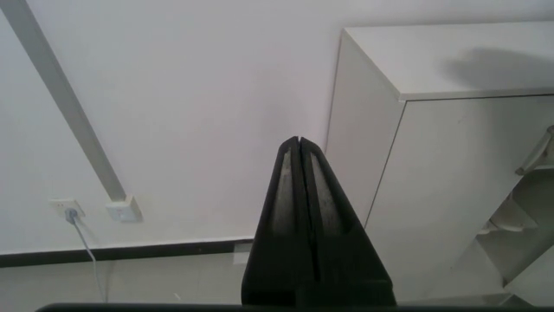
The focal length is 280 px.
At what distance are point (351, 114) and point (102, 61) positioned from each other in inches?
18.30

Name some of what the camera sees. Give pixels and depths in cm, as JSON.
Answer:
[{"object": "handle", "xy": [540, 152], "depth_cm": 38.1}, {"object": "cabinet", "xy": [433, 173], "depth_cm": 39.3}]

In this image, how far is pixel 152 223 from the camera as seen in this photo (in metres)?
0.84

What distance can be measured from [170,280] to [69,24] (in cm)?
73.6

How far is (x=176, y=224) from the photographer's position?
2.788 feet

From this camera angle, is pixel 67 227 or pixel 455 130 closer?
pixel 455 130

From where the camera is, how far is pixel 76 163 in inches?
26.50

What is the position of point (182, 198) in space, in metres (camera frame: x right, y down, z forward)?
(-0.256, 0.108, 0.780)

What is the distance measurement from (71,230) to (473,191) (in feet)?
3.32

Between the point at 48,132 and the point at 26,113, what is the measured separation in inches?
2.04

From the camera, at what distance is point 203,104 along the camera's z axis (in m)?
0.60

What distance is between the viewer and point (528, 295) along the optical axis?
27.79 inches

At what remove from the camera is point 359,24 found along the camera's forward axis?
0.51m

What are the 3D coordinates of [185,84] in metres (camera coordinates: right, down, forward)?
(-0.178, -0.149, 0.564)

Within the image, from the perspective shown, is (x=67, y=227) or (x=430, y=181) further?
(x=67, y=227)

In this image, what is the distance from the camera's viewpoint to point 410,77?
0.34 m

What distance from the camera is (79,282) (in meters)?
0.89

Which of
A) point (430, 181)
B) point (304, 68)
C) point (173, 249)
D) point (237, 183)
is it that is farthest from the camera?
point (173, 249)
